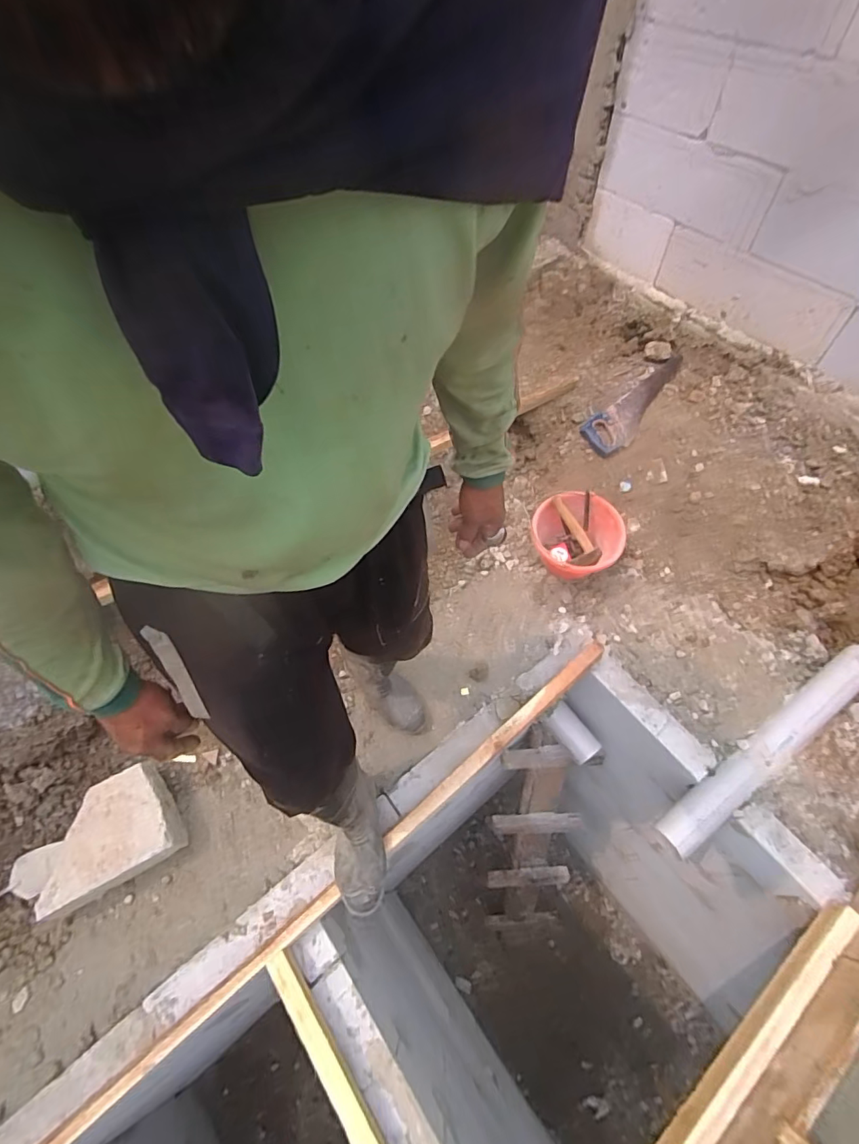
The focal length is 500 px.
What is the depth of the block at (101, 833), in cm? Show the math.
Edge pixels: (33, 910), (185, 824)
Real size ≈ 37.2 cm
Size in pixels = √((185 - 33)² + (910 - 824)²) = 175 px
Distance = focal length · real size / size in pixels = 500 · 37.2 / 175 = 106.3 cm
